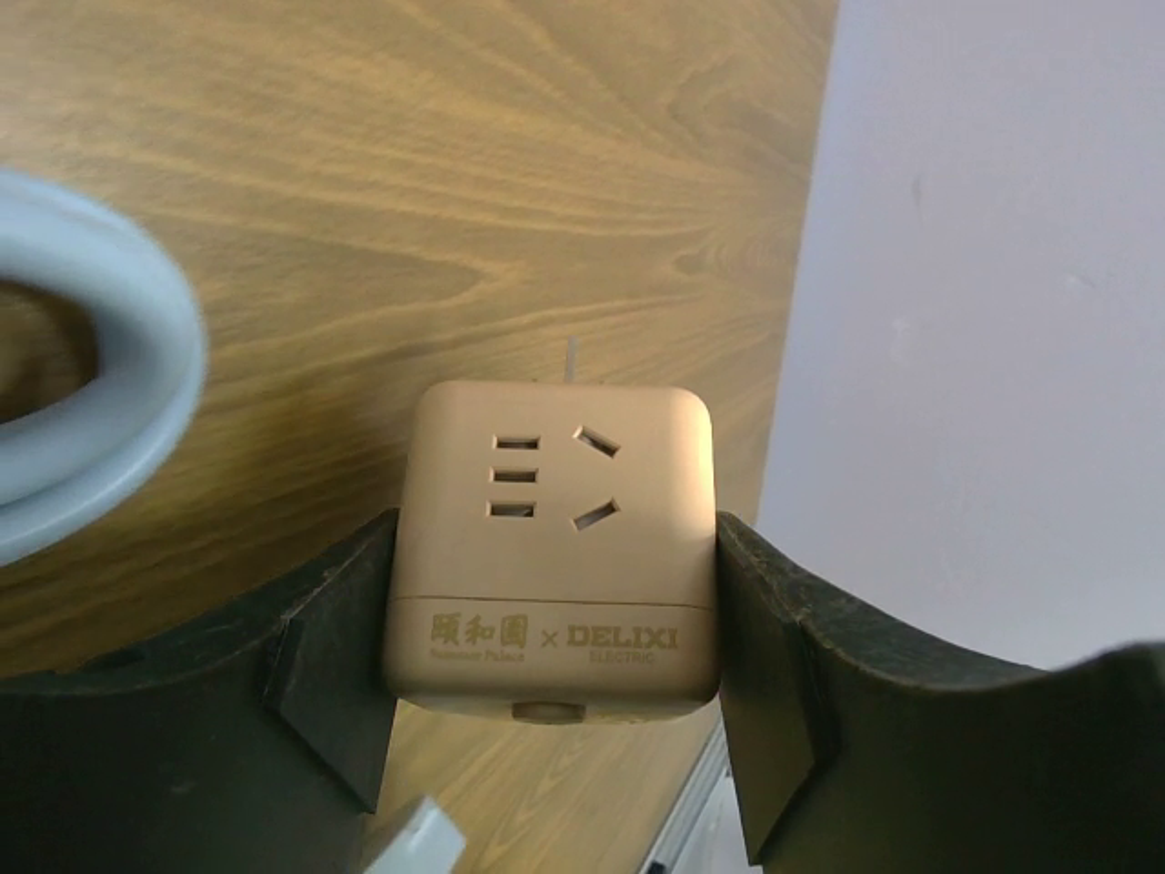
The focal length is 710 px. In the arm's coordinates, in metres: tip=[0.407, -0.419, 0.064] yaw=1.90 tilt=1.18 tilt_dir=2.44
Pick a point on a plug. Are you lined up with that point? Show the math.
Plug: pixel (552, 592)
Going straight down, the gripper lands at: (388, 485)
Gap right in the picture ~ -0.031 m (measured parallel to the ground, though from here the point appears right of the landing spot)
Gap up in the picture ~ 0.006 m (measured parallel to the ground, though from here the point appears below the landing spot)
Picture right, in the arm's axes = (cos(yaw), sin(yaw)) = (cos(1.90), sin(1.90)) = (-0.323, 0.946)
Picture up, in the arm's axes = (-sin(yaw), cos(yaw)) = (-0.946, -0.323)
Move = gap right * picture right + gap up * picture up = -0.031 * (-0.323, 0.946) + 0.006 * (-0.946, -0.323) = (0.004, -0.031) m
New position = tip + move = (0.407, -0.419) + (0.004, -0.031) = (0.411, -0.450) m
Length of the move = sqrt(0.004**2 + (-0.031)**2) = 0.031 m
Lined up (within 0.02 m)? 0.031 >= 0.02, so no
